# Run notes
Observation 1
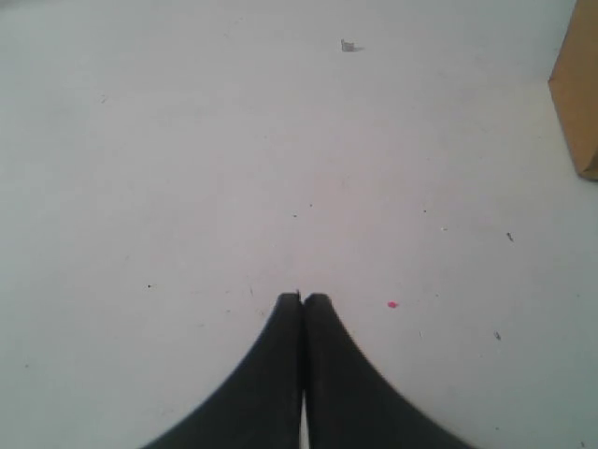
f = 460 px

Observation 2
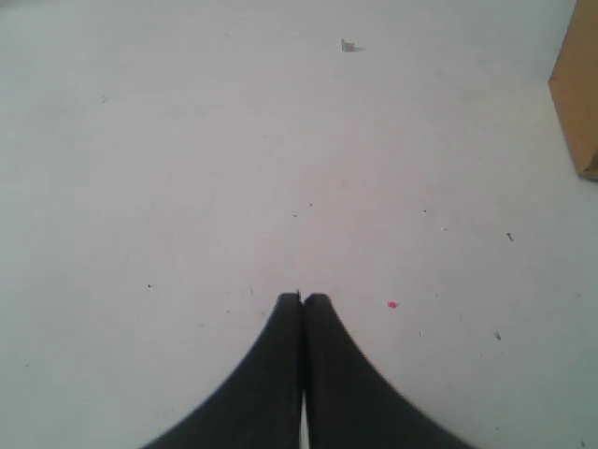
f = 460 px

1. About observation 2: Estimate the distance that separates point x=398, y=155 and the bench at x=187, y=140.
~15.7 cm
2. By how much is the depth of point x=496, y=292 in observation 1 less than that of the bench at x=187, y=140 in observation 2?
11.2 cm
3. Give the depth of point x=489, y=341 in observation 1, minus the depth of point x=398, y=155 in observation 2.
-10.1 cm
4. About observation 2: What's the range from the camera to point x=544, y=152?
~31.0 cm
